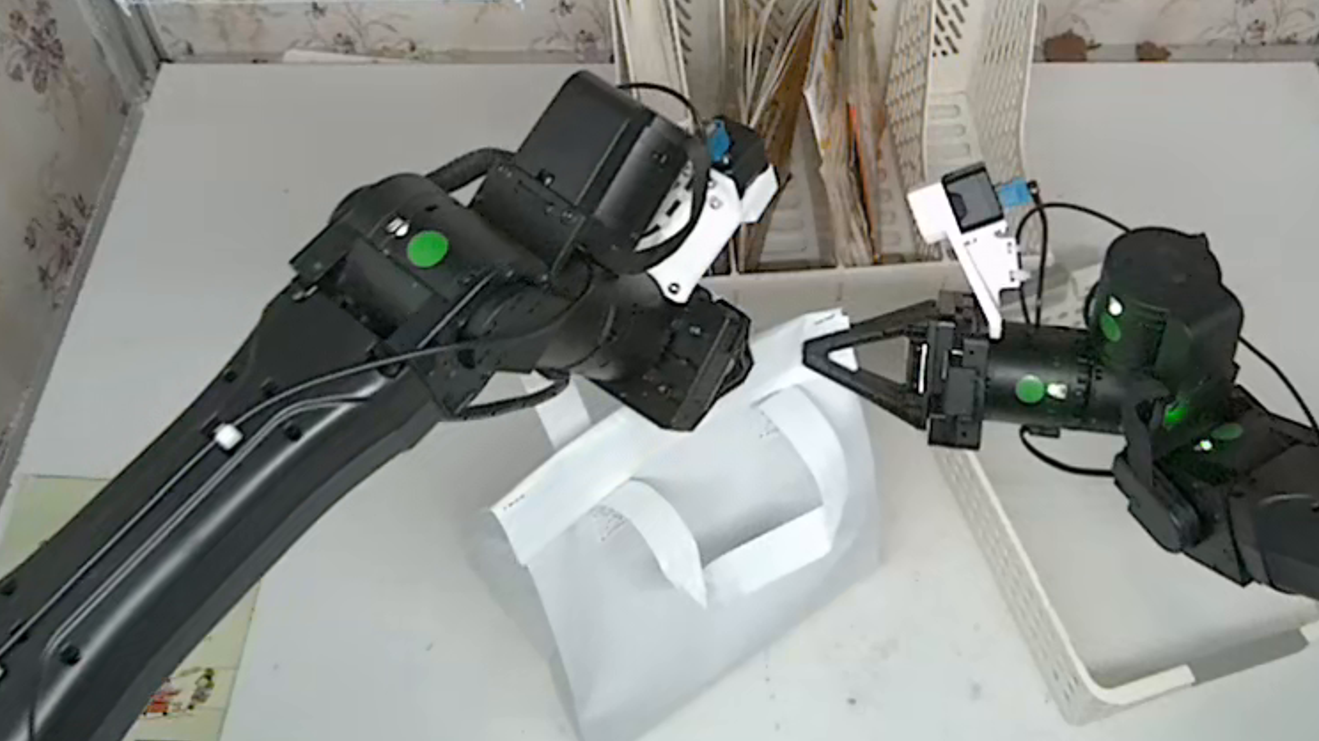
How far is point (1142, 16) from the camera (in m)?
1.245
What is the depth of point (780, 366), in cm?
73.5
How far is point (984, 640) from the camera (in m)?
0.883
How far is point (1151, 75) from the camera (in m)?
1.228
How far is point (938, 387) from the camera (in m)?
0.707
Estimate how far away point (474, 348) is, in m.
0.470
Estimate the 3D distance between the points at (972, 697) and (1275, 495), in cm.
33.3
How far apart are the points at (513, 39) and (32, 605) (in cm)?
88.4
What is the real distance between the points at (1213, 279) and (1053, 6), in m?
0.639
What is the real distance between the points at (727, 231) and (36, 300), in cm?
73.1
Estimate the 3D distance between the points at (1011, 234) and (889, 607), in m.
0.322
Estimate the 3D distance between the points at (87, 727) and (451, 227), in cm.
19.9
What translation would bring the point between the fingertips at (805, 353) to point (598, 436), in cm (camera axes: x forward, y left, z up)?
-5.4, 11.3, -3.7
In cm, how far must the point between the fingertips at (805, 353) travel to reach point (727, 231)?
13.2
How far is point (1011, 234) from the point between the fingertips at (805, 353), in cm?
13.4
